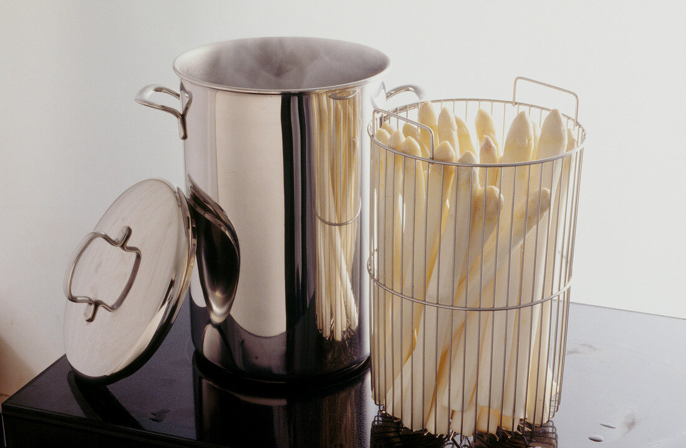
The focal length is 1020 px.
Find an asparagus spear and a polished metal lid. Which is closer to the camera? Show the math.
Asparagus spear: at (539, 260), depth ≈ 68.3 cm
Polished metal lid: at (128, 282), depth ≈ 77.9 cm
Depths: 68.3 < 77.9
Closer: asparagus spear
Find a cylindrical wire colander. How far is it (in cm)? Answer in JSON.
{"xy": [472, 275], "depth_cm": 68.6}
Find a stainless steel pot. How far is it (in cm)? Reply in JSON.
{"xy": [279, 199], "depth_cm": 74.4}
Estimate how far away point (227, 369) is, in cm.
81.3
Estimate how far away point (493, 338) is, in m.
0.695
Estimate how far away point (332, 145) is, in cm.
74.2
